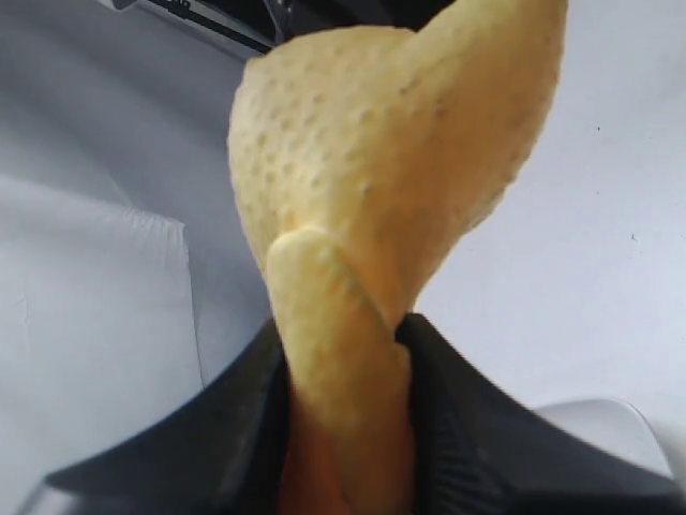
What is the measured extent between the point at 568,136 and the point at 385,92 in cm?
40.5

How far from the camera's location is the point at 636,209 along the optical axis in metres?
0.377

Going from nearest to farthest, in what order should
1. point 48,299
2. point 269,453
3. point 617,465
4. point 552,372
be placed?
point 617,465 → point 269,453 → point 552,372 → point 48,299

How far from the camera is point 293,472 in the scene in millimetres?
95

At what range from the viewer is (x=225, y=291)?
821 mm

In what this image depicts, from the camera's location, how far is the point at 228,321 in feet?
2.655

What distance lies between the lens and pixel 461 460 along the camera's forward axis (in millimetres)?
65

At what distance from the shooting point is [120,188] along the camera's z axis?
796mm

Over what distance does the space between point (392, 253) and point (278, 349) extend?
0.028m

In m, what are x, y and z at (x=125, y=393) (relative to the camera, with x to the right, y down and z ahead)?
(-0.283, 0.210, 0.701)

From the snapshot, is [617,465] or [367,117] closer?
[617,465]

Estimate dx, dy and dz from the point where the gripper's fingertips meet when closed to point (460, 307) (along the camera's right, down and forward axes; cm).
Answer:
(11.1, 3.7, 37.7)

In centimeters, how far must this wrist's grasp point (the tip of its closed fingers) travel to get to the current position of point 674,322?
29.1

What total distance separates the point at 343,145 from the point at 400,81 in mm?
17

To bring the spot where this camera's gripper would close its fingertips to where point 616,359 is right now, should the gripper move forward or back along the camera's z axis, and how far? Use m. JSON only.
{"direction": "forward", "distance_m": 0.230}

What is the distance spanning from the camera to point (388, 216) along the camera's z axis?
9.7cm

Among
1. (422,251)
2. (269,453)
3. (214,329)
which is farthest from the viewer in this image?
(214,329)

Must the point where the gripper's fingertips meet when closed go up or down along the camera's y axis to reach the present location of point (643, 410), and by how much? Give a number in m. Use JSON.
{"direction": "down", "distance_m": 0.075}

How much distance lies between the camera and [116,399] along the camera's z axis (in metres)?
0.693

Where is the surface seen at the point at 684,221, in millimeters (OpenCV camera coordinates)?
(221, -8, 344)

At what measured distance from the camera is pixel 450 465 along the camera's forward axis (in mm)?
70

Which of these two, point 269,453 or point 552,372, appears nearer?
point 269,453

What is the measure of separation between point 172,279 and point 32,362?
0.198 m

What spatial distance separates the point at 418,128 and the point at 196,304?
74.1 centimetres

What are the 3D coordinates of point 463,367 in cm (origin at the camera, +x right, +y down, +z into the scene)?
(2.1, 2.3, 9.1)

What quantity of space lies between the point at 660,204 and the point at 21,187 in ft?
2.408

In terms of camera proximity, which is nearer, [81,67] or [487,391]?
[487,391]
